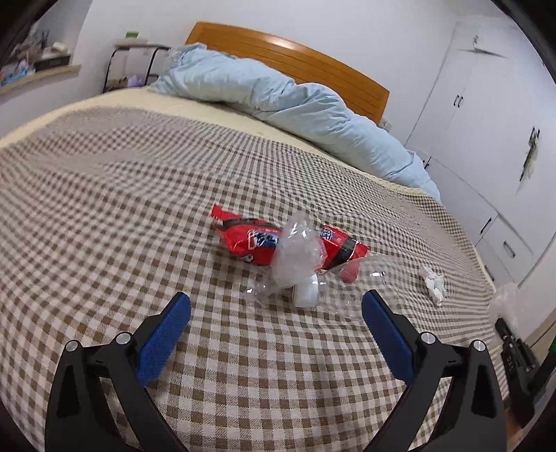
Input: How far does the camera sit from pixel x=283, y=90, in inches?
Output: 27.3 inches.
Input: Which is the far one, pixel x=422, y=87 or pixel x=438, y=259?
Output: Pixel x=422, y=87.
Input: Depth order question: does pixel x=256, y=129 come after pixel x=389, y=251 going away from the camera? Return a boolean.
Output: True
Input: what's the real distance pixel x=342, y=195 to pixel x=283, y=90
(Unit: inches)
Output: 22.2 inches.
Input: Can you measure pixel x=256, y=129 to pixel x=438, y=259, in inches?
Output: 25.1 inches.
